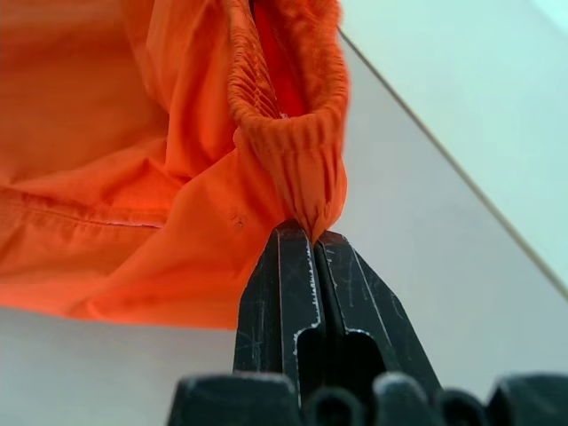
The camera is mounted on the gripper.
[INFO] far object the point at [221, 216] vs the point at [141, 224]: The point at [141, 224]
[INFO] sensor-to-point at [343, 273] distance: 69 millimeters
[INFO] sensor-to-point at [152, 216] distance: 153 millimeters
[INFO] farthest of the point at [161, 170] and the point at [284, 129]: The point at [161, 170]
[INFO] the point at [231, 20] distance from viewpoint: 106 millimeters
[INFO] Euclidean distance the point at [161, 170] to the point at [221, 216]: 64 millimeters
